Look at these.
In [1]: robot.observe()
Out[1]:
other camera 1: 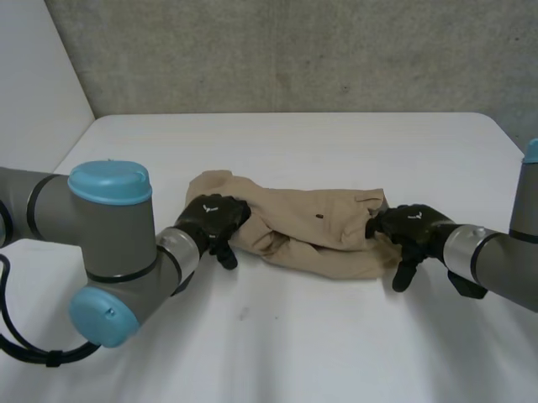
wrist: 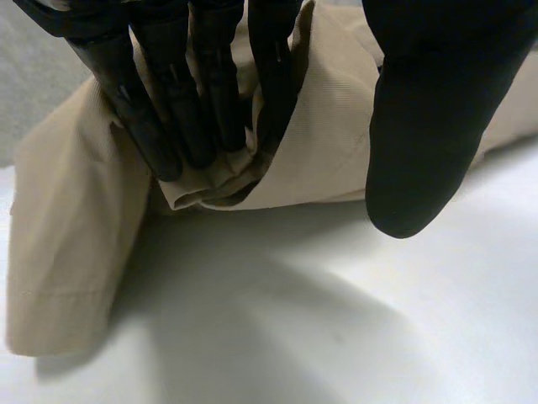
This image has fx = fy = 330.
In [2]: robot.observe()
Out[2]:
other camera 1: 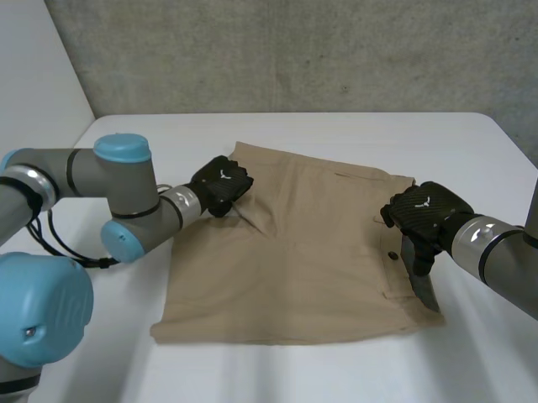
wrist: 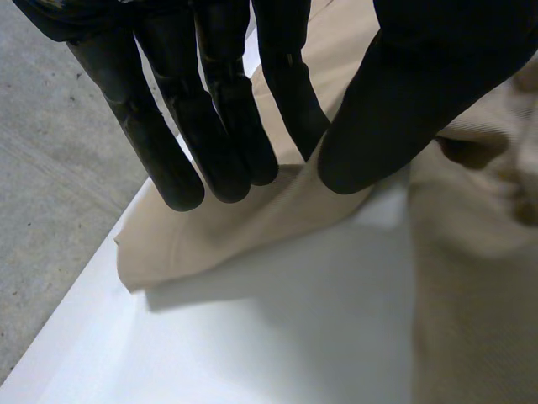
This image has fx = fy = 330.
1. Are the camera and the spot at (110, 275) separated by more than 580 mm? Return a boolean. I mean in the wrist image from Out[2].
false
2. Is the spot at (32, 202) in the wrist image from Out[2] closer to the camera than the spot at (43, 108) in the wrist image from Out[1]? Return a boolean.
true
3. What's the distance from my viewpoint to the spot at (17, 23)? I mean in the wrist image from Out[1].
490 mm
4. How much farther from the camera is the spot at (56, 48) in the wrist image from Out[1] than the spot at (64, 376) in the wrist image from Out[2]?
231 mm
